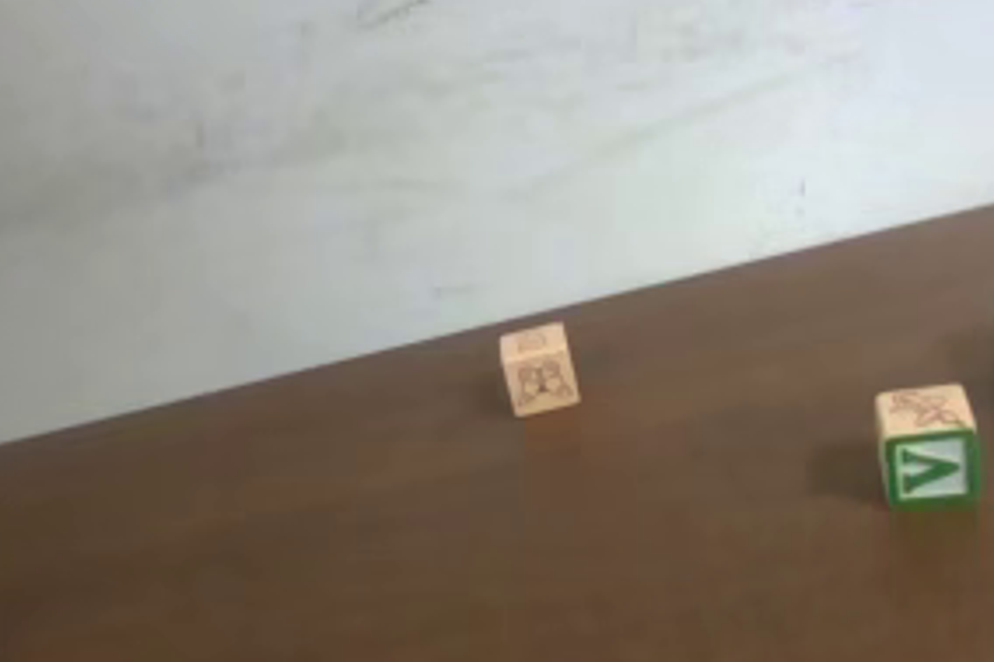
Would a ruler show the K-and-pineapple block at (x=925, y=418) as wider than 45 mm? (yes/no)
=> No.
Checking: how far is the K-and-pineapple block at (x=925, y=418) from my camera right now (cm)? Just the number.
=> 39.0
